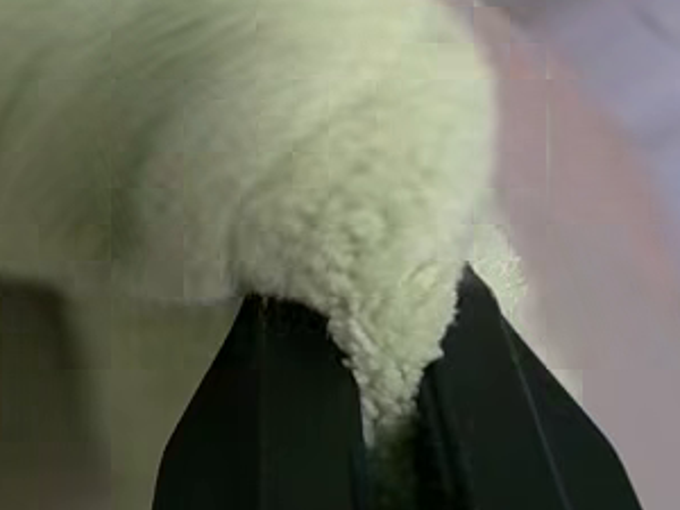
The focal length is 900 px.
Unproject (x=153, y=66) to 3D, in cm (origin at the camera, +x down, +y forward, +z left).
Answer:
(-1.9, 8.6, 1.8)

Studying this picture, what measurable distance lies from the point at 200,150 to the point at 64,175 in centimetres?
2.2

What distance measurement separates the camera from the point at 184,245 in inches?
3.16

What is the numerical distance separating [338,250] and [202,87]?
0.076ft

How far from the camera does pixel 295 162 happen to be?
74mm

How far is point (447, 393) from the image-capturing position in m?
0.067

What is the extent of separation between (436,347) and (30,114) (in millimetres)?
52

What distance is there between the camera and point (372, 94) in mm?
77

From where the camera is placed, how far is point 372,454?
0.068 m

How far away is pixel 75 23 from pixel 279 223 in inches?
1.44

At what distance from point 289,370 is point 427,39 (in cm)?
3.6

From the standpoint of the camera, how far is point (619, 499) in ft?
0.216

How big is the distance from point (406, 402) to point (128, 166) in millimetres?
38

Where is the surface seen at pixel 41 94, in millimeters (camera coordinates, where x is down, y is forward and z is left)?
(-17, 92, 32)

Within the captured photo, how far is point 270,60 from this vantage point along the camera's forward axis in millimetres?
79

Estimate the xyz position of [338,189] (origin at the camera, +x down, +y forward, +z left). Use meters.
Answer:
(-0.005, 0.071, 0.000)

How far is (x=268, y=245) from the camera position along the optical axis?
7.2 cm

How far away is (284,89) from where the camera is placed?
0.077 meters
